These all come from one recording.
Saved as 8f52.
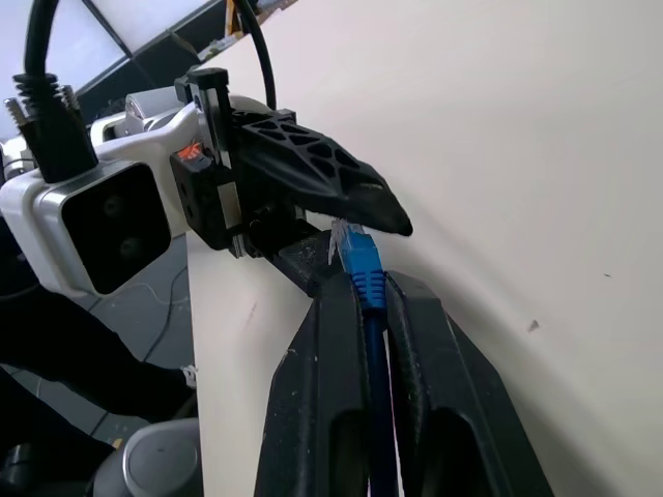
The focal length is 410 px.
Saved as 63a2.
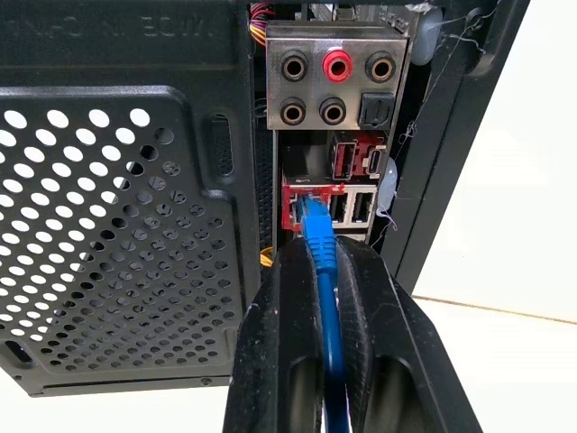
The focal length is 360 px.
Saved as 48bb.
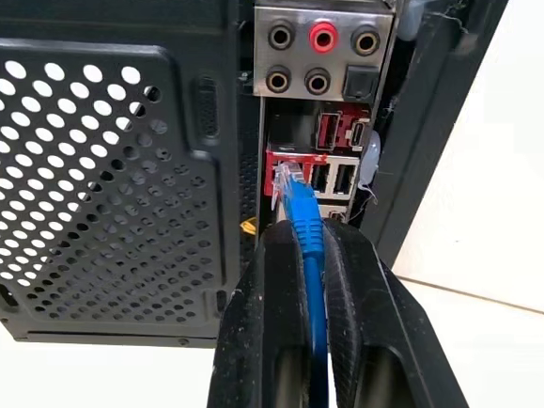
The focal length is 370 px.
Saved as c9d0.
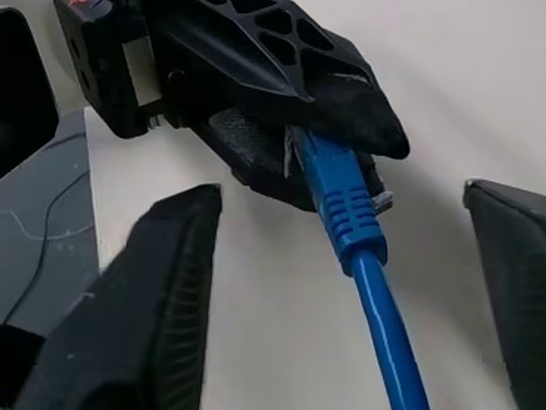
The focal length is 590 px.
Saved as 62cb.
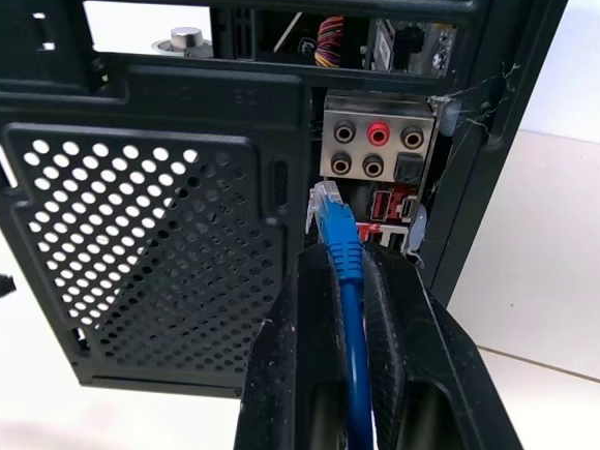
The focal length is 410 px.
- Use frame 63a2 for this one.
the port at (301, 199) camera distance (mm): 118
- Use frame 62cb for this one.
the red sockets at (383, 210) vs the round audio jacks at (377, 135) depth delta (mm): 20
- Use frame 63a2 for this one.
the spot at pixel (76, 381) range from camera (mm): 178
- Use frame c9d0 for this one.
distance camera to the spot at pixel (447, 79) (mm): 223
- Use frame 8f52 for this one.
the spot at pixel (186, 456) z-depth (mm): 354
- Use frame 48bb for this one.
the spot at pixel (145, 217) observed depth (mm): 139
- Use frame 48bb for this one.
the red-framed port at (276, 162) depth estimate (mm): 126
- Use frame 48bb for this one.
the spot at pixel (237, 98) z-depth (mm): 109
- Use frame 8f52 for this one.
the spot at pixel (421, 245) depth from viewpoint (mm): 220
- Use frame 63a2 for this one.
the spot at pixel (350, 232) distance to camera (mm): 134
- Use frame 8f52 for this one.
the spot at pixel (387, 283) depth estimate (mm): 89
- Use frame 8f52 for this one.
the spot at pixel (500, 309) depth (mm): 178
